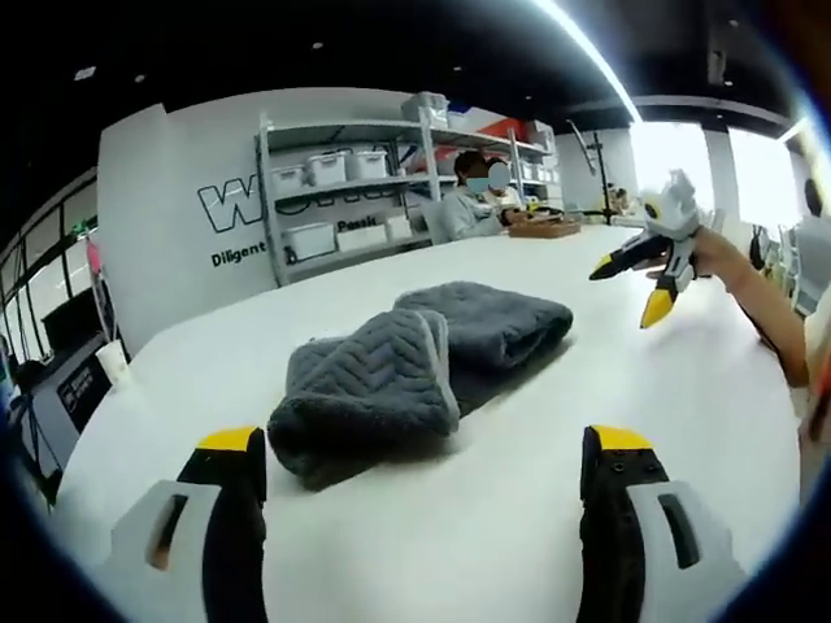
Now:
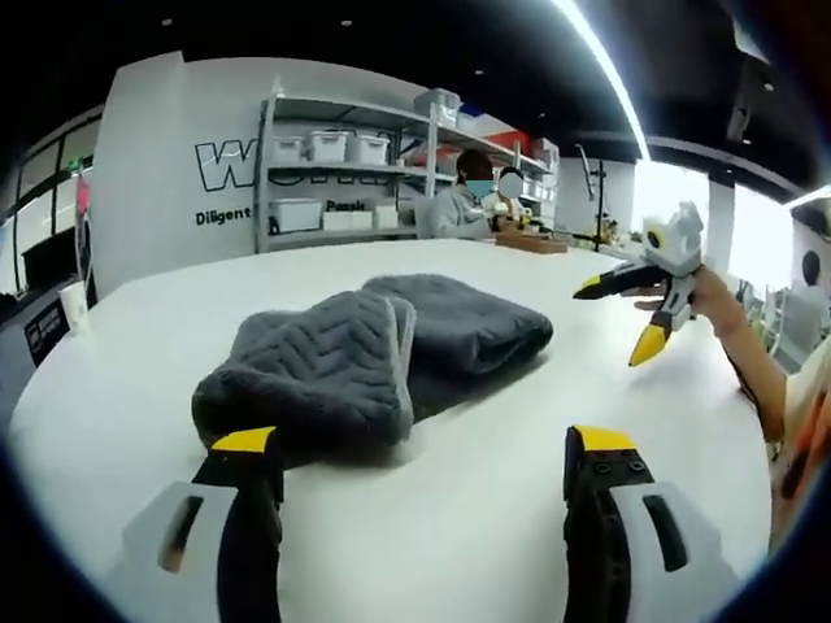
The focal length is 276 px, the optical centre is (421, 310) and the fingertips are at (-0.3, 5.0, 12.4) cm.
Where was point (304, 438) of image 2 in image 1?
[368, 445]
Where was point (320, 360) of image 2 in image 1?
[371, 377]
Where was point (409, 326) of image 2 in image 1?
[443, 335]
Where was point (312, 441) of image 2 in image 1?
[375, 448]
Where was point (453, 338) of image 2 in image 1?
[482, 339]
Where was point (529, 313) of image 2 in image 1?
[547, 304]
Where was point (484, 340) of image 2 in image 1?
[510, 337]
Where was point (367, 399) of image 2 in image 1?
[419, 403]
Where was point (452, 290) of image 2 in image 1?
[475, 294]
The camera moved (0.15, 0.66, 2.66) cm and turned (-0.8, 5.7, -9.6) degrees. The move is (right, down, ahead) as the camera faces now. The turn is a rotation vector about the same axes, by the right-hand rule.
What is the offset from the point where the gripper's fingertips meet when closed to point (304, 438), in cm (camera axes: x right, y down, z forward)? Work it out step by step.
In image 1: (368, 445)
Lens distortion: too large to triangulate
Estimated depth ≈ 13.6 cm
Right of the camera ≈ -6.7 cm
Down from the camera ≈ 7.3 cm
Offset = (right, down, depth) − fingertips = (-6.7, 7.3, 13.6) − (-0.3, 5.0, 12.4) = (-6.4, 2.3, 1.2) cm
Between the fingers? no
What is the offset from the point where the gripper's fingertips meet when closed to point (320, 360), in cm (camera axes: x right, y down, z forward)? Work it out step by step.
In image 1: (371, 377)
Lens distortion: too large to triangulate
Estimated depth ≈ 16.4 cm
Right of the camera ≈ -6.4 cm
Down from the camera ≈ 3.1 cm
Offset = (right, down, depth) − fingertips = (-6.4, 3.1, 16.4) − (-0.3, 5.0, 12.4) = (-6.1, -1.9, 4.0) cm
Between the fingers? no
